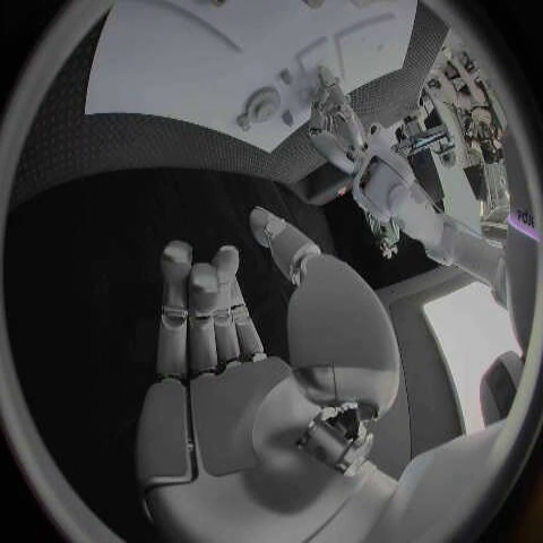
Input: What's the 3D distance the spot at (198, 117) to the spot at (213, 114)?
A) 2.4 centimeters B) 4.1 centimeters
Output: A) 2.4 centimeters
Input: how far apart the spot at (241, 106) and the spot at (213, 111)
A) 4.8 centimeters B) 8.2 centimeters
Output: A) 4.8 centimeters
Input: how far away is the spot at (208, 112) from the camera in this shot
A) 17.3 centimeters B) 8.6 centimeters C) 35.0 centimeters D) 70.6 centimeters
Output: A) 17.3 centimeters
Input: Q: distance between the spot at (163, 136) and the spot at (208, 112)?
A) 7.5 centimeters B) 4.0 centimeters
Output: A) 7.5 centimeters
